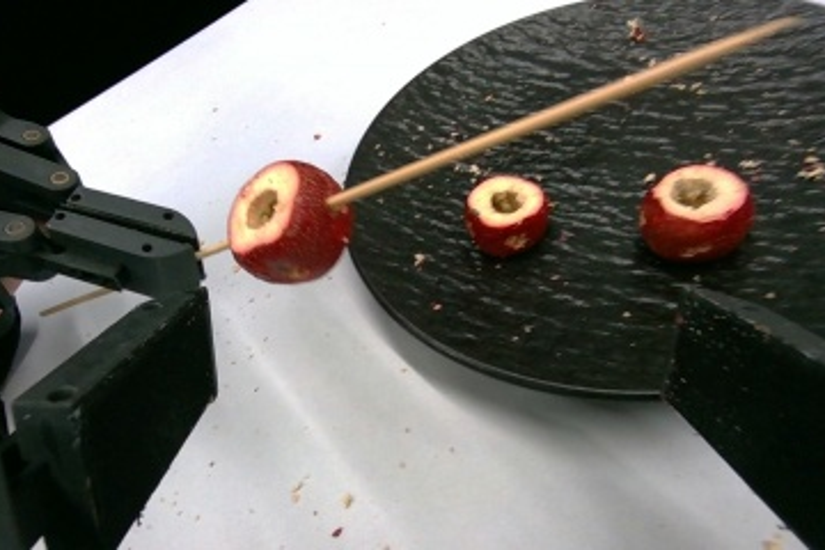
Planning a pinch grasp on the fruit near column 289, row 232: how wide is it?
3.0 cm.
